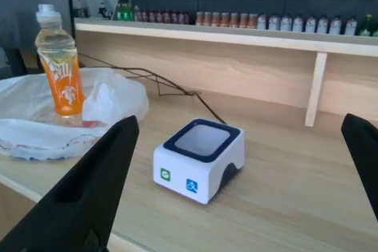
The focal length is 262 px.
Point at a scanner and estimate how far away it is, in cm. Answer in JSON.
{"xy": [200, 160], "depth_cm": 33.4}
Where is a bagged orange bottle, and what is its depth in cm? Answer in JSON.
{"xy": [59, 65], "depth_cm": 51.2}
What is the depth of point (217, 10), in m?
2.242
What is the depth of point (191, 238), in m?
0.303
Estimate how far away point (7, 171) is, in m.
0.407
